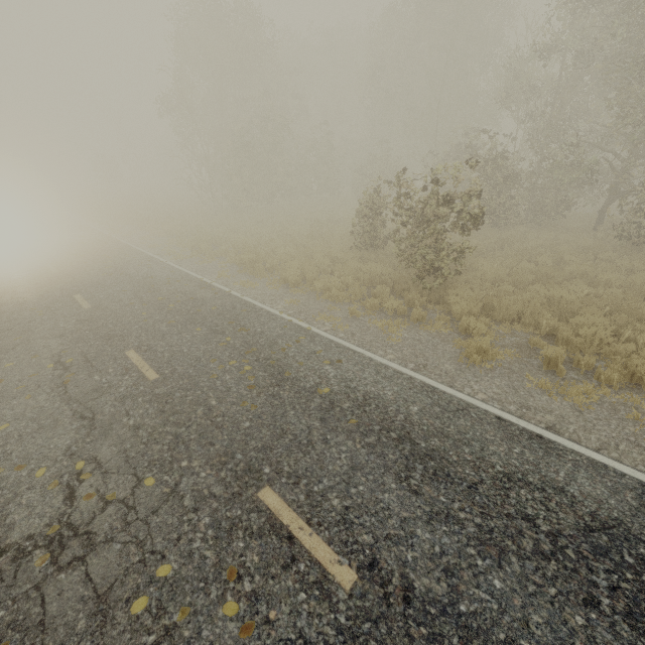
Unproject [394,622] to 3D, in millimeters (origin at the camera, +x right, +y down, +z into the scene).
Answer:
(664, 2762, 2971)

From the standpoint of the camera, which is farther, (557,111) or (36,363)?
(557,111)

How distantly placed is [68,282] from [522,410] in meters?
14.1

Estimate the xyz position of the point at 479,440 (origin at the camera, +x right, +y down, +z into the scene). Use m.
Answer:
(2.37, 1.79, 4.87)

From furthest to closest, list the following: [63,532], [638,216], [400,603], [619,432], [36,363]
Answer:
1. [638,216]
2. [36,363]
3. [619,432]
4. [63,532]
5. [400,603]

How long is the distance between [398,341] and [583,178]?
15.6 m

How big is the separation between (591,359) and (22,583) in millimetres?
9353

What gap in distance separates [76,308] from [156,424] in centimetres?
648

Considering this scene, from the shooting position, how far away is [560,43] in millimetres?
13773

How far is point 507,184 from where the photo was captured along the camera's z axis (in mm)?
14367

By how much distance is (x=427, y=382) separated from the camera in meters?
6.20

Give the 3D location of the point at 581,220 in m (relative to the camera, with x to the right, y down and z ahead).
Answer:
(14.52, -5.74, 18.11)

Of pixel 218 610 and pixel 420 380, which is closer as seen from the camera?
pixel 218 610

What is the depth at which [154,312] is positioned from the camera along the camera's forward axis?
29.7 ft

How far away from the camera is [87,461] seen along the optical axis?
4.69 meters

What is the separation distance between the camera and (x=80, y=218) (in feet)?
83.8

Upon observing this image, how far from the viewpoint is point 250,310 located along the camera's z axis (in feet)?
30.1

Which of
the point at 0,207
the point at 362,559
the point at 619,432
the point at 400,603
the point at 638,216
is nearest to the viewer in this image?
the point at 400,603

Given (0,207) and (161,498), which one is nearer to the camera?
(161,498)

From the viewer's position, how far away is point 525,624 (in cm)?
294
